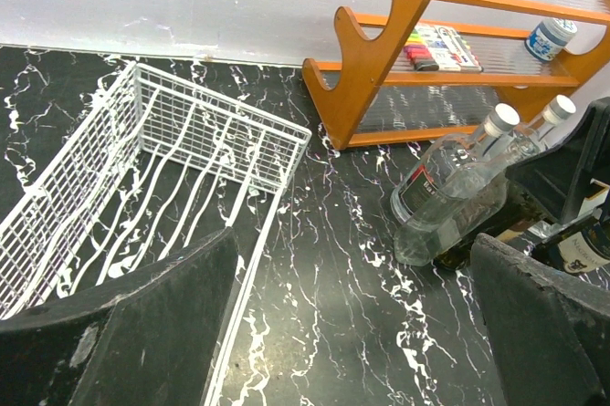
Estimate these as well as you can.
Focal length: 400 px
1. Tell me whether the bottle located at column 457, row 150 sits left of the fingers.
No
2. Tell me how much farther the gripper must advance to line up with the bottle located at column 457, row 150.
28.8 cm
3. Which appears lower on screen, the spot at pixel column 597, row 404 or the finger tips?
The spot at pixel column 597, row 404
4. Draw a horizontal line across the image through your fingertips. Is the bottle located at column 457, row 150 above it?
Yes
